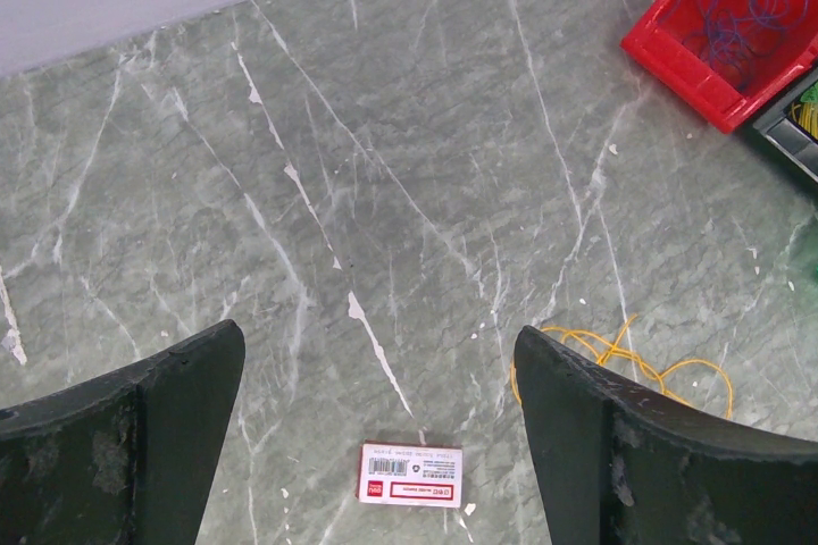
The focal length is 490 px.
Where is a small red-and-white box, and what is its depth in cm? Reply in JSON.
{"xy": [410, 476], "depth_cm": 32.9}
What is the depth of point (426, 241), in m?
0.39
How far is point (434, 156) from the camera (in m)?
0.41
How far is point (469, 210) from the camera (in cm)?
39.7
